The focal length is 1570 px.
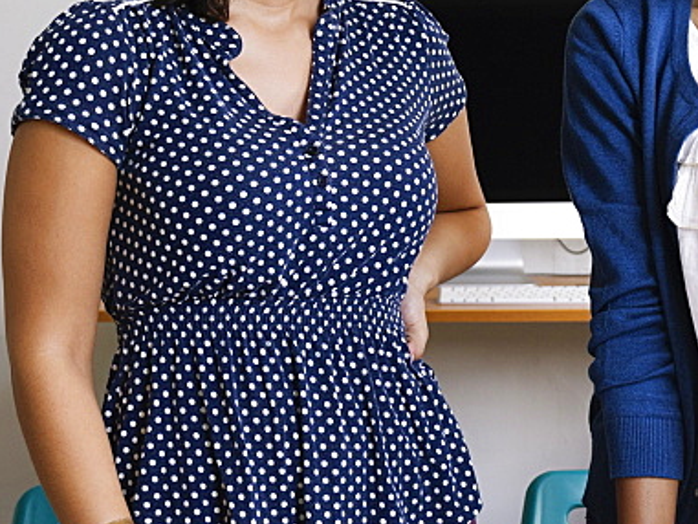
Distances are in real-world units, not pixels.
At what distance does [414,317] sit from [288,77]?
0.91 ft

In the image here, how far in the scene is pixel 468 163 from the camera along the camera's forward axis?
1668 mm

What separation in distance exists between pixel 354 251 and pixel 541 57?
142 centimetres

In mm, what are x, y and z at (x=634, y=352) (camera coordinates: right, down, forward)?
(242, 77, 1322)

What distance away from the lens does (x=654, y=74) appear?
134cm

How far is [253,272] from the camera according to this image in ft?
4.32

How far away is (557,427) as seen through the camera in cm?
297

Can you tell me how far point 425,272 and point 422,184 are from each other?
0.63 feet

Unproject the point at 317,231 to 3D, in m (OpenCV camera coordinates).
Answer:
(-0.03, -0.03, 1.33)

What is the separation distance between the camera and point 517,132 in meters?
2.71

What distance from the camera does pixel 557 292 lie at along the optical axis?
8.47ft

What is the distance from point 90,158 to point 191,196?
0.09m

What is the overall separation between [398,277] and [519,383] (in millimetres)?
1571

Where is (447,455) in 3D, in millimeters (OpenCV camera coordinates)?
(88, 170, 1390)

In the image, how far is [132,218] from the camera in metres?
1.34

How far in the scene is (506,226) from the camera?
2.71 m

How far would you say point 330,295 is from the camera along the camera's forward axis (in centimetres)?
135

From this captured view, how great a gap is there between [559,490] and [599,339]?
0.96 m
